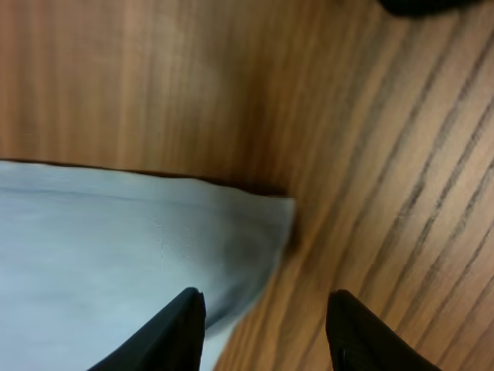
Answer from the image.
jaw tips to the T-shirt at <93, 247> forward along the tool axis - 2.5 cm.
the T-shirt at <93, 247> lateral position vs fingertips - 6.1 cm left.
